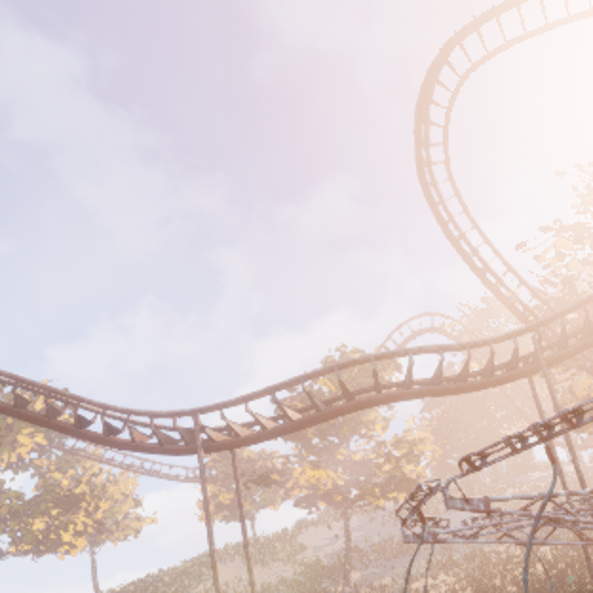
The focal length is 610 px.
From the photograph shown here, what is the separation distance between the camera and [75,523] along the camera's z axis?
43211 millimetres

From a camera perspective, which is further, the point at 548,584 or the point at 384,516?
the point at 384,516

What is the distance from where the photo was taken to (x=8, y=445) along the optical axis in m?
46.0

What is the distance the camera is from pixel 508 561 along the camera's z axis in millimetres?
32980

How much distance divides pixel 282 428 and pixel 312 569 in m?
32.8

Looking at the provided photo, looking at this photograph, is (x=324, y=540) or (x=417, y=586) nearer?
(x=417, y=586)

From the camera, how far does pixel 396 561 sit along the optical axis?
44.3 metres

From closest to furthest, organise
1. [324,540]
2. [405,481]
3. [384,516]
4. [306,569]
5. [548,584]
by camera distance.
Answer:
[548,584], [405,481], [306,569], [324,540], [384,516]

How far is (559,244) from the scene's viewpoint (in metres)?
29.0

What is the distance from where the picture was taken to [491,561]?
110 ft

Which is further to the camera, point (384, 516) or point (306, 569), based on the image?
point (384, 516)

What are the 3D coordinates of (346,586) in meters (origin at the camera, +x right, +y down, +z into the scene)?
(3.26, 18.93, 37.42)

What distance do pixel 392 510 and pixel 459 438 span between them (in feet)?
43.5

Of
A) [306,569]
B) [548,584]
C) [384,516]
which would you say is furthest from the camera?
[384,516]

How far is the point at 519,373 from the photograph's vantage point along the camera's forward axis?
17.8 m

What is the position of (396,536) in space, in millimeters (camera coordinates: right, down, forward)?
(9555, 23185, 55011)

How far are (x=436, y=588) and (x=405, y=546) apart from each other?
501 inches

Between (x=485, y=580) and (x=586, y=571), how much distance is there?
5784 millimetres

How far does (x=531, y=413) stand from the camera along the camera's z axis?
240ft

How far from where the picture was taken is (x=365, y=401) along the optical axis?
17397 mm

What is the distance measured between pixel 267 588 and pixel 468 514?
24168 millimetres

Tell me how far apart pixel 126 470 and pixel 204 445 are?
4468 cm

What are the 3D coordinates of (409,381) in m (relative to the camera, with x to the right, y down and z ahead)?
(3.35, 2.53, 17.30)
